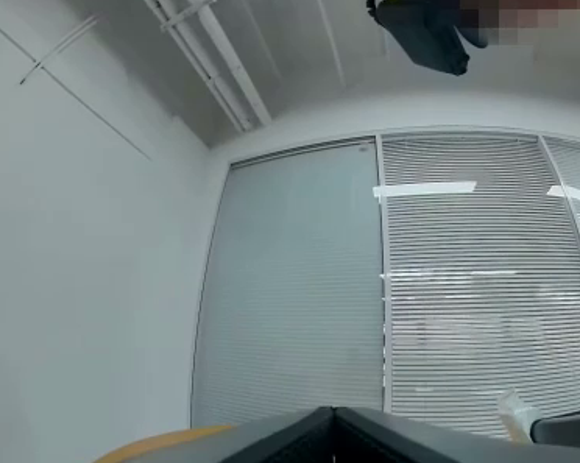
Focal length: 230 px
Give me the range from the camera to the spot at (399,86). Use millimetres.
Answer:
1510 mm or so.
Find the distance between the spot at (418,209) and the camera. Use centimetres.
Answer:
105 cm or so.
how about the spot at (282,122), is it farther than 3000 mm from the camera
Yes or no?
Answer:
no
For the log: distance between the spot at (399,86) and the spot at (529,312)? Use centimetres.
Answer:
Best guess: 163 cm.
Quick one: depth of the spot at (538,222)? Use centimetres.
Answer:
Roughly 79 cm.
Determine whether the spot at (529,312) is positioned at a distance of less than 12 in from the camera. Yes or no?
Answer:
no
